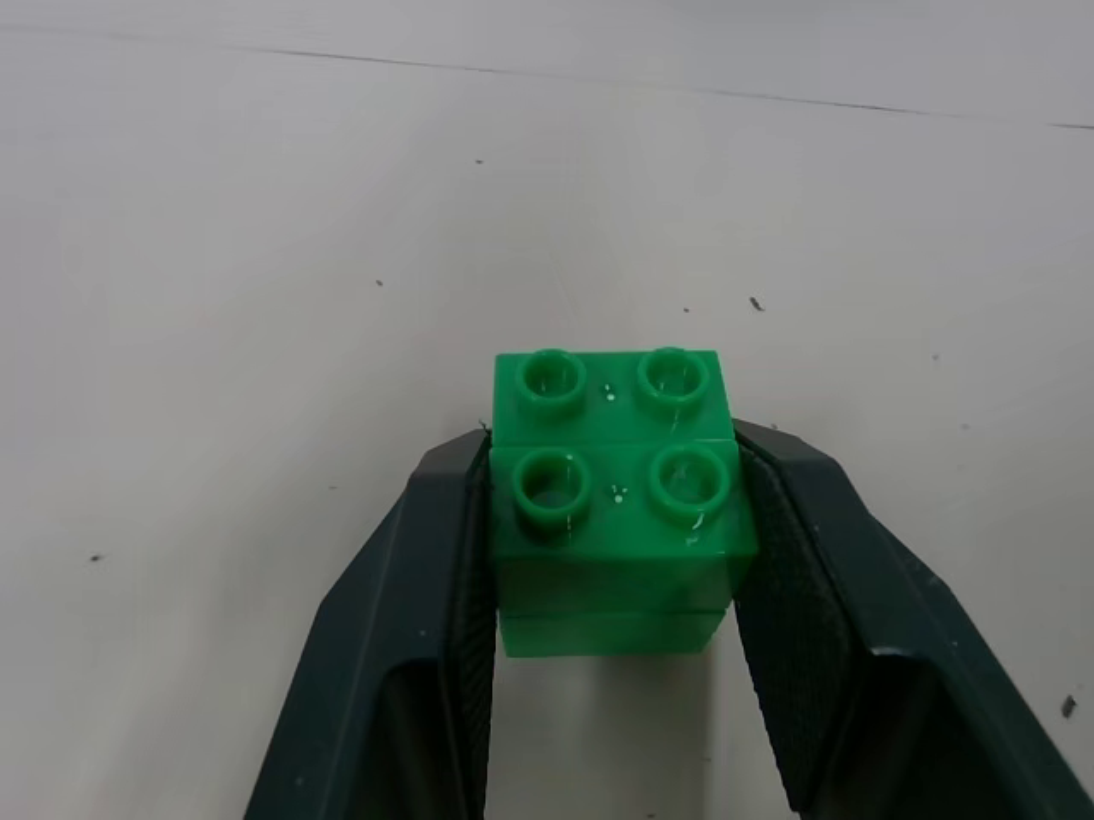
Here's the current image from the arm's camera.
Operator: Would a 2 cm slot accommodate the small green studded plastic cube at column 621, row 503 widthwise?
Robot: no
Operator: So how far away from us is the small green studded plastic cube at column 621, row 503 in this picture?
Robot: about 8.2 cm
